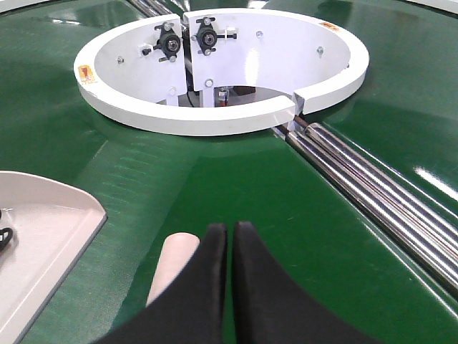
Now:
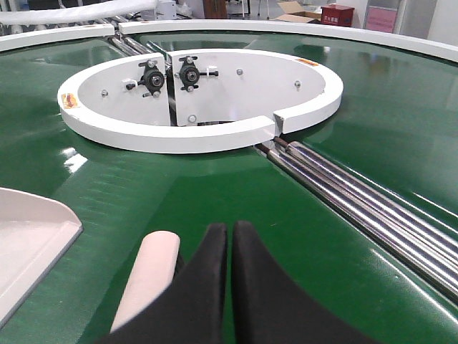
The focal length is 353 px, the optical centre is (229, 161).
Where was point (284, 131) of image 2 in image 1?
[304, 112]
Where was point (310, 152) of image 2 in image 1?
[330, 136]
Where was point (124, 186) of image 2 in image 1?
[144, 171]
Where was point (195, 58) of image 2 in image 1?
[213, 19]
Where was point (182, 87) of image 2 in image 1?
[199, 51]
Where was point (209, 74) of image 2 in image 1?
[227, 36]
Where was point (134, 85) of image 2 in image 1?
[150, 50]
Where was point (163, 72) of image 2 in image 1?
[179, 35]
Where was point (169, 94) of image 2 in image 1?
[185, 56]
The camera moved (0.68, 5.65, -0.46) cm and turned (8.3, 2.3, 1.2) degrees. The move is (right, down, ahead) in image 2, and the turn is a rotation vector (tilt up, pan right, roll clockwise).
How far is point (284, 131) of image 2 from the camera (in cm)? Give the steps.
Match in image 1: (304, 112)
Lens distortion: small
Corrected for the turn = (304, 112) rotated by (-8.3, -2.3, -1.2) degrees = (288, 162)
Parallax in y = 162 − 131 = 31 px
Pixels from centre = 162 − 161 = 1 px
Depth = (focal length × move down − pixels from centre × move ahead) / parallax = (353 × 5.65 − 1 × (-0.46)) / 31 = (1994.45 − (-0.46)) / 31 = 1994.91 / 31 = 64.4 cm
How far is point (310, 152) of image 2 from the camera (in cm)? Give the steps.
Match in image 1: (330, 136)
Lens distortion: small
Corrected for the turn = (330, 136) rotated by (-8.3, -2.3, -1.2) degrees = (315, 185)
Parallax in y = 185 − 152 = 33 px
Pixels from centre = 185 − 161 = 24 px
Depth = (focal length × move down − pixels from centre × move ahead) / parallax = (353 × 5.65 − 24 × (-0.46)) / 33 = (1994.45 − (-11.04)) / 33 = 2005.49 / 33 = 60.8 cm
